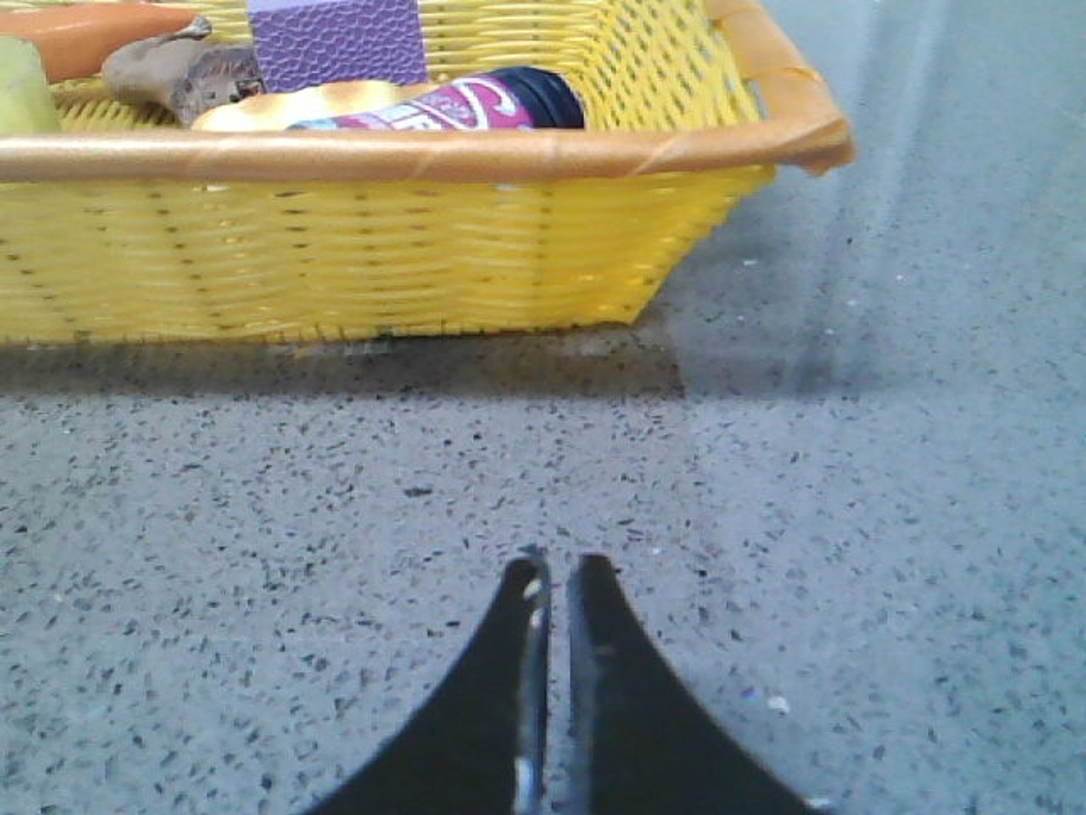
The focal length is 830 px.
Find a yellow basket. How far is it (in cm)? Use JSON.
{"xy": [148, 230], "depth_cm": 18.2}
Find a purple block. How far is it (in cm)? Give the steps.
Position in the image: (311, 43)
Edge pixels: (255, 45), (423, 45)
Size in the image = 423 - 255 = 168 px
Real size ≈ 5.8 cm
Distance from the camera = focal length × real size / size in the image = 830 × 5.8 / 168 = 28.7 cm
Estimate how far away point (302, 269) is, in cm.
19.6
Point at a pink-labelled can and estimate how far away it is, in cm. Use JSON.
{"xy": [506, 97], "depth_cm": 23.4}
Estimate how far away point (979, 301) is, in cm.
25.4
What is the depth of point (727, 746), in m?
0.072
